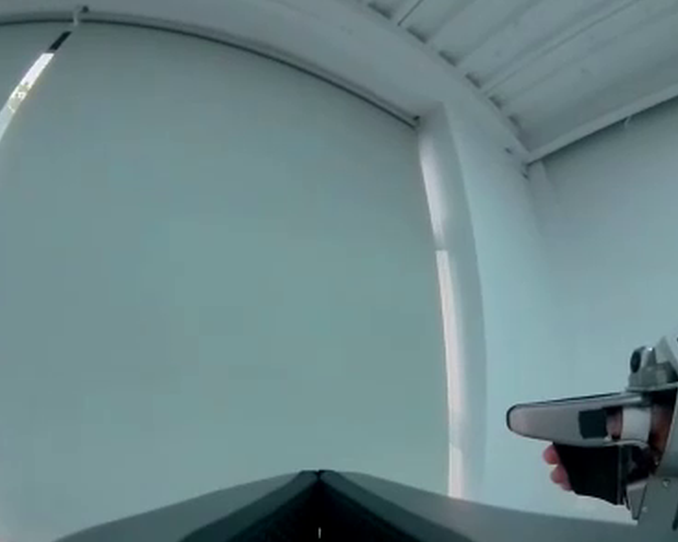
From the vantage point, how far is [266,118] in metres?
1.003

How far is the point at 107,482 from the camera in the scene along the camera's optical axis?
1.359 feet

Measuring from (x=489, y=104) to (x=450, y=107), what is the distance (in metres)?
0.385

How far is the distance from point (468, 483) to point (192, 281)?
1.186 meters

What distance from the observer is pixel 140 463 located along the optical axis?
1.553ft

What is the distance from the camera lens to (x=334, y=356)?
825 mm

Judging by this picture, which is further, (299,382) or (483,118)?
(483,118)

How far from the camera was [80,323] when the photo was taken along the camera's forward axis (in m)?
0.516

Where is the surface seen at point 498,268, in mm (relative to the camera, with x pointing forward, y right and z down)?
(1183, 711, -34)

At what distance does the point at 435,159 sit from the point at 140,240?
134.7 cm

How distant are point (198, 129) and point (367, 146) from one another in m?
0.700

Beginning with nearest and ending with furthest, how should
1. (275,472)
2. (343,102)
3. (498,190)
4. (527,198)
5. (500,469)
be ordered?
(275,472) < (500,469) < (343,102) < (498,190) < (527,198)

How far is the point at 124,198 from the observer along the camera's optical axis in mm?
667

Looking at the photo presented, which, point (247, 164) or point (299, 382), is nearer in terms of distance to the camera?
point (299, 382)

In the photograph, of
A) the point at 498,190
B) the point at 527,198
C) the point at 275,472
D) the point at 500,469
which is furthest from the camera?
the point at 527,198

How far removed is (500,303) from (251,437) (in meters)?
1.087

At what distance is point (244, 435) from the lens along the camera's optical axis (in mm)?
620

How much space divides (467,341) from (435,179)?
804 millimetres

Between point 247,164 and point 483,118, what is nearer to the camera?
point 247,164

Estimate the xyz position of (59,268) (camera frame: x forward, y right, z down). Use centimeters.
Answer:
(52.7, -70.8, -4.7)

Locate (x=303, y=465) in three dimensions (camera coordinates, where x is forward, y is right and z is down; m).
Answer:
(0.660, -0.097, 0.550)

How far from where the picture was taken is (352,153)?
1.166m

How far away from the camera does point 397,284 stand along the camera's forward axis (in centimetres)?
105.1
